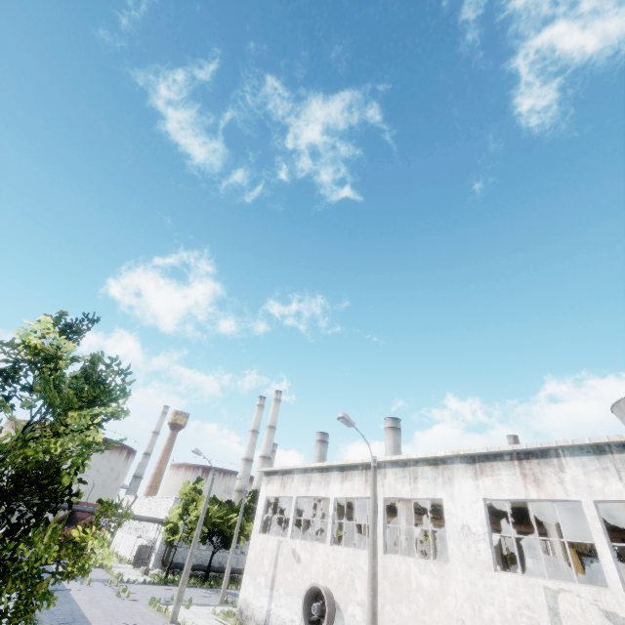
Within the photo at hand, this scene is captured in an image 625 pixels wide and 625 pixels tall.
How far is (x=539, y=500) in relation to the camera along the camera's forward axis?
13000mm

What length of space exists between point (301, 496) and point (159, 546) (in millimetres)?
28674

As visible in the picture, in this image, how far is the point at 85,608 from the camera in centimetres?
2055

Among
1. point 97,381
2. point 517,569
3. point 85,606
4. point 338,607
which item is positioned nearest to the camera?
point 97,381

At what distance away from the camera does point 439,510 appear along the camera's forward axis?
107 ft

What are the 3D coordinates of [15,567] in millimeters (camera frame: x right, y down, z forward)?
(-5356, 4600, 5629)

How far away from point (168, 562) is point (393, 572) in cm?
3446

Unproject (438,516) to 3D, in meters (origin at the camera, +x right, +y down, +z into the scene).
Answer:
(12.29, 19.78, 30.36)

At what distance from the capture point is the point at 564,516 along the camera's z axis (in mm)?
25359

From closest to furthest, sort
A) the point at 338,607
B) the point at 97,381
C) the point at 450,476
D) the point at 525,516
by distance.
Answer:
the point at 97,381
the point at 450,476
the point at 338,607
the point at 525,516

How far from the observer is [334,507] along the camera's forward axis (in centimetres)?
2059

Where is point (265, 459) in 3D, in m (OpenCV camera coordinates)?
(-9.79, 30.36, 64.56)

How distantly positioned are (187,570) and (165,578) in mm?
16777

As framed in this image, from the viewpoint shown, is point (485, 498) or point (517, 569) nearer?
point (485, 498)

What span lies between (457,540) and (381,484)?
497cm

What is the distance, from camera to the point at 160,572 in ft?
117

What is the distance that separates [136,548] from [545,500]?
52.7m

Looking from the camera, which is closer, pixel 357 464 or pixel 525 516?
pixel 357 464

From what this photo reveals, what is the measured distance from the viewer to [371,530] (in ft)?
42.3

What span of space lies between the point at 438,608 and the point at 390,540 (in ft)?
78.3

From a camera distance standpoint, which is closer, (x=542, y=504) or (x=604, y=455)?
(x=604, y=455)

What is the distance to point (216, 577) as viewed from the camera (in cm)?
3884

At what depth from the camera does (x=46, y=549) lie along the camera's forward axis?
19.6ft
